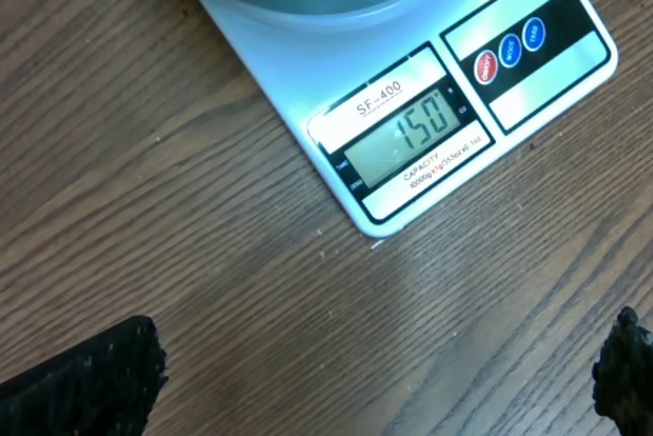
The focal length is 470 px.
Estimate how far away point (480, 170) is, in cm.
22.8
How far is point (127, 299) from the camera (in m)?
0.210
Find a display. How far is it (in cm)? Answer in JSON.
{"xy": [415, 129], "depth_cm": 21.0}
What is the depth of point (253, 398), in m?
0.210
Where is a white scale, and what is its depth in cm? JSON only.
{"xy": [412, 85], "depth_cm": 20.9}
